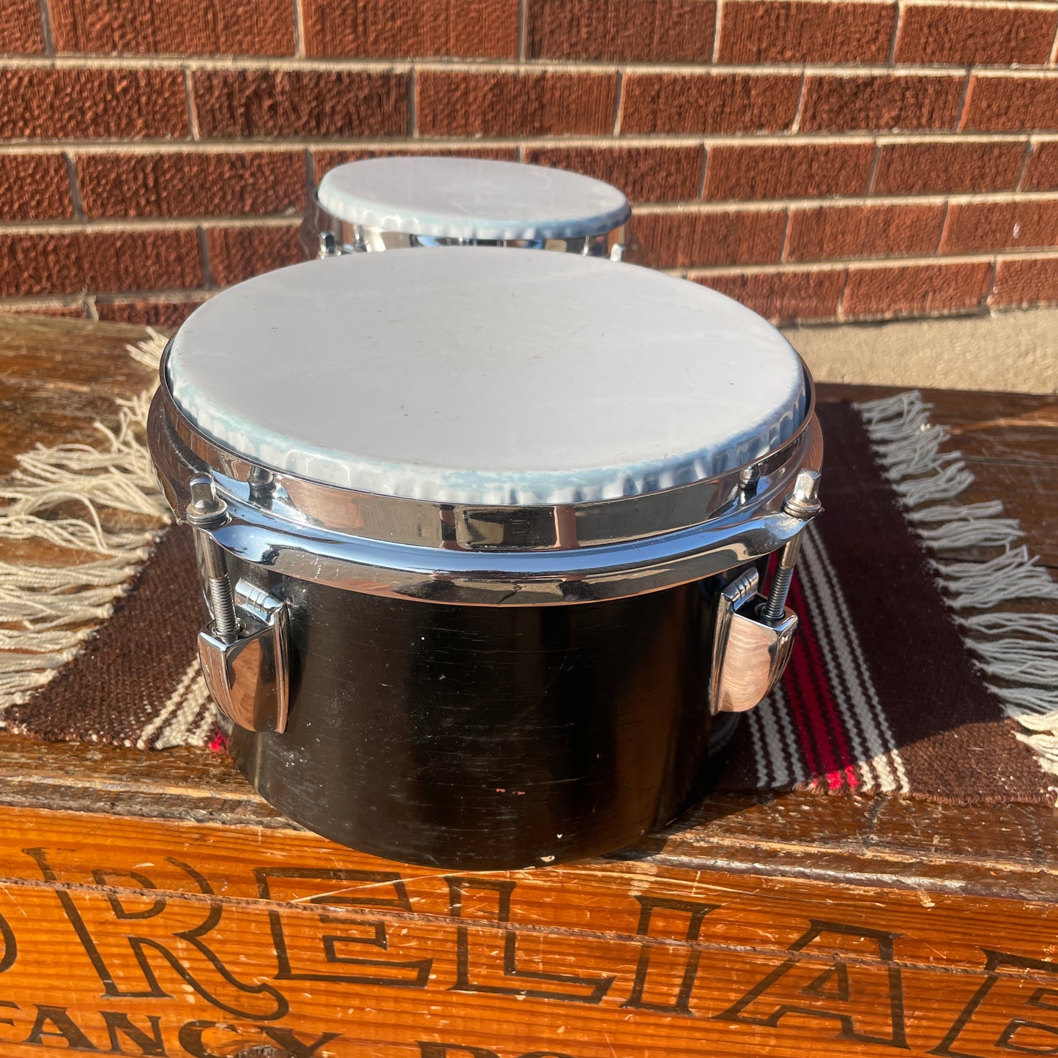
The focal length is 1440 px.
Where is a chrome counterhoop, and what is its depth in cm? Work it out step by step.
Pixel: (492, 531)
Endpoints: (175, 510), (794, 537)
Size in pixels = sqrt((794 - 175)^2 + (537 - 510)^2) = 620 px
Actual size: about 21.8 cm
Distance from the camera = focal length * actual size / size in pixels = 1440 * 21.8 / 620 = 50.6 cm
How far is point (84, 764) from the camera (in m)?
0.646
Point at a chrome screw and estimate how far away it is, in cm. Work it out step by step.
Pixel: (211, 553)
Endpoints: (199, 474), (228, 641)
Size in pixels = sqrt((228 - 199)^2 + (641 - 474)^2) = 169 px
Actual size: about 6.2 cm
Distance from the camera = focal length * actual size / size in pixels = 1440 * 6.2 / 169 = 52.8 cm
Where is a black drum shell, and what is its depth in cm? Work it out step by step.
Pixel: (485, 724)
Endpoints: (232, 732), (710, 720)
Size in pixels = sqrt((710 - 232)^2 + (732 - 720)^2) = 478 px
Actual size: about 18.4 cm
Distance from the camera = focal length * actual size / size in pixels = 1440 * 18.4 / 478 = 55.4 cm
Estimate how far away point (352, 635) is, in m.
0.533
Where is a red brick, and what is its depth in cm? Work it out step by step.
Pixel: (192, 183)
Endpoints: (81, 185), (304, 183)
Size in pixels = sqrt((304 - 81)^2 + (185 - 183)^2) = 223 px
Actual size: about 16.8 cm
Distance from the camera = focal length * actual size / size in pixels = 1440 * 16.8 / 223 = 108.5 cm
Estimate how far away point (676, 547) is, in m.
0.511
